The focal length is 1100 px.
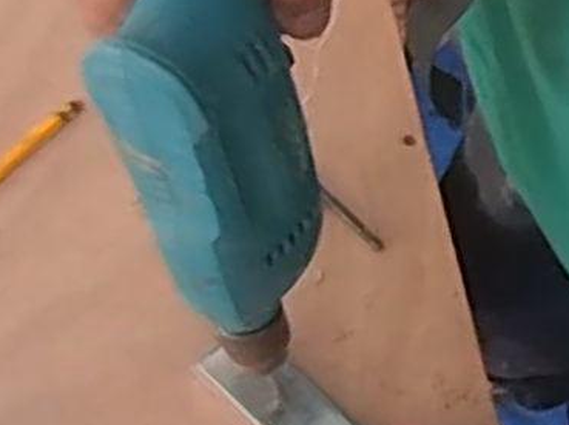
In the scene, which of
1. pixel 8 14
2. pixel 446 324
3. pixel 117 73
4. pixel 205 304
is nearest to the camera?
pixel 117 73

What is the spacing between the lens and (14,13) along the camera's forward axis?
27.32 inches

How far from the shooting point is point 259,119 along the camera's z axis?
39.8cm

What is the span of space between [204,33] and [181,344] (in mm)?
262

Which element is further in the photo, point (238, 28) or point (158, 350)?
point (158, 350)

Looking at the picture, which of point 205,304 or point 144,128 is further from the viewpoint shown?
point 205,304

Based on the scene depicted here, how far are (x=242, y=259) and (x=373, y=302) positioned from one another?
0.180 metres

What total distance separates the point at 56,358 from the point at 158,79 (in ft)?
0.936

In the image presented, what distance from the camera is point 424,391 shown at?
1.897 ft

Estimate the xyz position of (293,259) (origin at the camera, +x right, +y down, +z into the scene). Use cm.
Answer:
(0.4, 1.9, 44.8)

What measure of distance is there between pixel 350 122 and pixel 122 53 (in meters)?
0.291

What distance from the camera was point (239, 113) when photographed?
0.386 m

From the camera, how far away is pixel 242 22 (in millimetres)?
374

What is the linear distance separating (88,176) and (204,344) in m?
0.129

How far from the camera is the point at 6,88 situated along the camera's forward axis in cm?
66.6

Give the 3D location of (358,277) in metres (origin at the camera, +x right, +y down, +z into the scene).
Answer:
(0.040, 0.036, 0.600)

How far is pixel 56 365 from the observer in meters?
0.594

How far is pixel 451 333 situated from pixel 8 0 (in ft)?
1.143

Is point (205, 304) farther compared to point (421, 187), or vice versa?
point (421, 187)

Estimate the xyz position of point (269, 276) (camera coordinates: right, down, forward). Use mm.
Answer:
(-6, 26, 445)

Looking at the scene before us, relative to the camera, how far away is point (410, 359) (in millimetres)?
583

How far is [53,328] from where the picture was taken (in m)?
0.606

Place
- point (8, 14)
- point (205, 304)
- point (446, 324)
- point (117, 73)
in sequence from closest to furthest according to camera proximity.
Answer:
point (117, 73) < point (205, 304) < point (446, 324) < point (8, 14)
